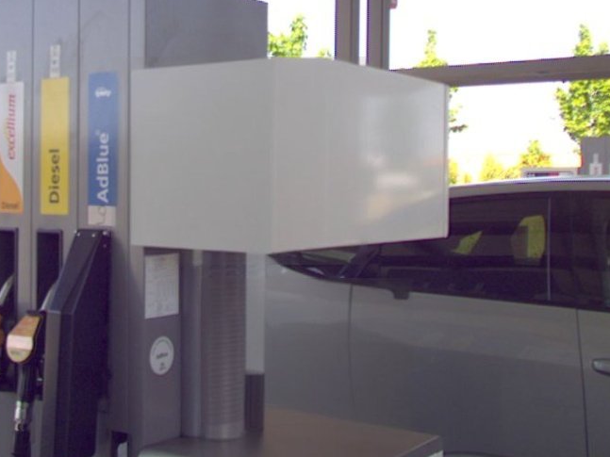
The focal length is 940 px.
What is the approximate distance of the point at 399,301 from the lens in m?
3.43

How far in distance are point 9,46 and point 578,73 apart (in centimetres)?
759

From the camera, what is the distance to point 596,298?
10.0 feet

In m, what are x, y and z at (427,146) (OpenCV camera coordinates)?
(0.21, -0.14, 1.72)

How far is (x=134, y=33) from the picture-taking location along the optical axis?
1986 millimetres

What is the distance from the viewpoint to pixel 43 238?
226 centimetres

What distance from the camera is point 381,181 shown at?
185 centimetres

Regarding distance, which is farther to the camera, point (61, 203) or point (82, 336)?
point (82, 336)

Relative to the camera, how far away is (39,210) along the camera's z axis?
219 cm

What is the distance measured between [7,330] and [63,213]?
28.6ft

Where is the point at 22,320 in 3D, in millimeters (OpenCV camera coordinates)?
(-3477, 1115, 11252)

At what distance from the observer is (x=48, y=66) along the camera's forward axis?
7.53 ft

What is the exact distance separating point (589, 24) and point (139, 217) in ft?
78.3

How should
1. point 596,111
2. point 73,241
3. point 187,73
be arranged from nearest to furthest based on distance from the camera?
point 187,73, point 73,241, point 596,111

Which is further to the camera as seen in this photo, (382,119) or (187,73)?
(187,73)

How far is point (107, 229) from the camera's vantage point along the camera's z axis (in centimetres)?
207

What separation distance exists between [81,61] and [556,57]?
6940mm

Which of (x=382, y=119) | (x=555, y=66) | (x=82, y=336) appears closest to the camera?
(x=382, y=119)

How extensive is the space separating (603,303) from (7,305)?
36.4 ft

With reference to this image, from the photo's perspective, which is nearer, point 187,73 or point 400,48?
point 400,48

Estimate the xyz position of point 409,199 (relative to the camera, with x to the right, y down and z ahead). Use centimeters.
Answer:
(18, -5, 175)

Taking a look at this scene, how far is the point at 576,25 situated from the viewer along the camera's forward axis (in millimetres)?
24587

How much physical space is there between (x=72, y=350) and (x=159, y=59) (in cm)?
785
